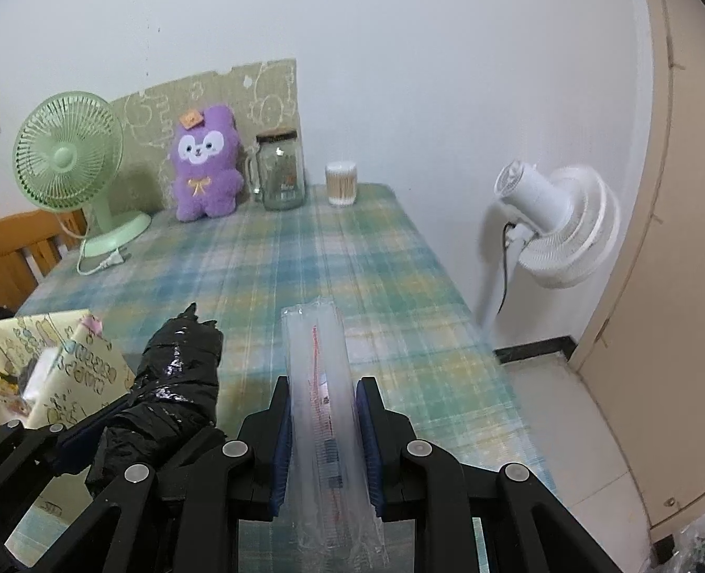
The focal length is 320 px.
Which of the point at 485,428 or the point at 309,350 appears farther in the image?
the point at 485,428

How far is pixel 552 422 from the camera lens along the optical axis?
94.2 centimetres

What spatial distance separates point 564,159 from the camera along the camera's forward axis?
26.88 inches

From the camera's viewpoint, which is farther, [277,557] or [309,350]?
[277,557]

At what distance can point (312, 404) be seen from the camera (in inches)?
4.09

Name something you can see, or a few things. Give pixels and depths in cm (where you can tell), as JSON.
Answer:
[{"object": "wooden chair", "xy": [2, 254]}, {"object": "white fan", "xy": [559, 229], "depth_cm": 55.3}]

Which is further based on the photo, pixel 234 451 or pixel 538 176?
pixel 538 176

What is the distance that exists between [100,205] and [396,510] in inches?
27.23

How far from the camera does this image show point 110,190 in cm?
56.4

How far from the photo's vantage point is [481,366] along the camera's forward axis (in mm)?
270

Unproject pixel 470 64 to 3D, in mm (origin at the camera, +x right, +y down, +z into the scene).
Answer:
(261, -476, 539)

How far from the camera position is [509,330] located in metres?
1.05

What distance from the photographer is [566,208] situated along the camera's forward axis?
0.54 metres

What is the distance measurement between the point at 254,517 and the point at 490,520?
6.0cm

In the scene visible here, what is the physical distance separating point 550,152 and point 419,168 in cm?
37.6

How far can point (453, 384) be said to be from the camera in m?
0.26

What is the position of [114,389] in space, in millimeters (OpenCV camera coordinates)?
(-191, 81, 200)

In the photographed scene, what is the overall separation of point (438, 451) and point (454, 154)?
2.323 ft
